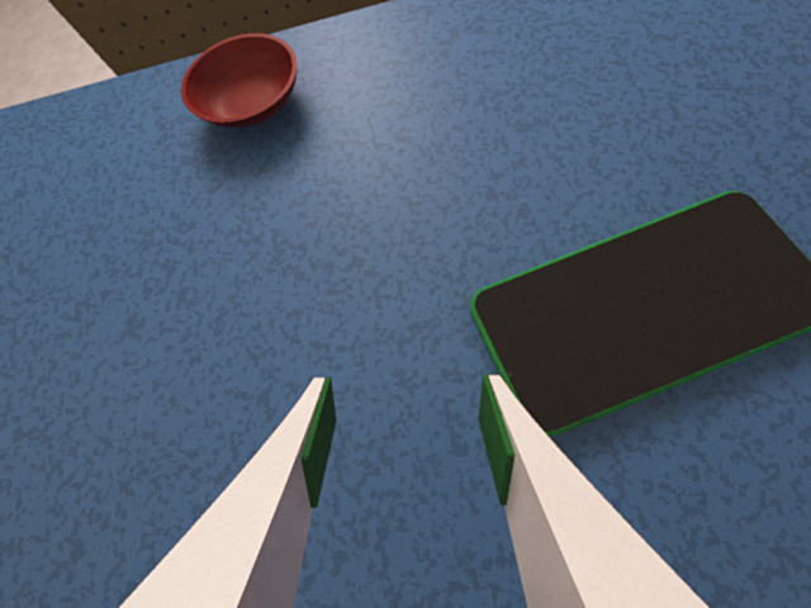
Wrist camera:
displacement to the spot at pixel (350,528), fingertip origin, gripper axes
Answer: 24 mm left, 87 mm down, 16 mm forward
Please say if the bowl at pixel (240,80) is on the left or right of the tool.
Answer: left
How far in the gripper's pointing direction does the phone lie beyond the fingertips?
Answer: approximately 66 mm
Can you confirm the phone lies to the right of the end effector?
Answer: yes
Tell me whether the spot at pixel (607,313) is left or right of the end effector.
Answer: right
How far off is the spot at pixel (766,110) from the hand's fingertips?
Answer: approximately 269 mm
